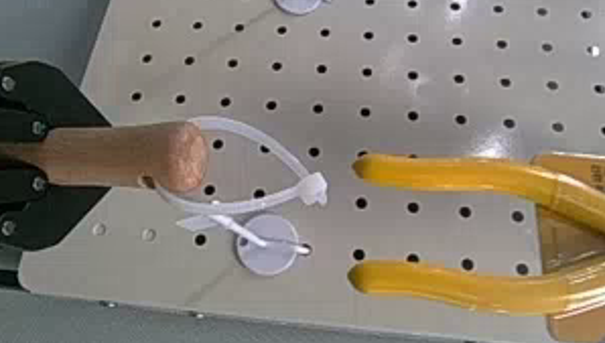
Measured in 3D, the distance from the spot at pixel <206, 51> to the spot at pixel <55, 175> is 19.5 cm.
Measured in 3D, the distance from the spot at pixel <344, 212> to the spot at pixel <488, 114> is 10.8 cm.
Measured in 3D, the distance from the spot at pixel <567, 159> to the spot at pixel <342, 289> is 12.2 cm.
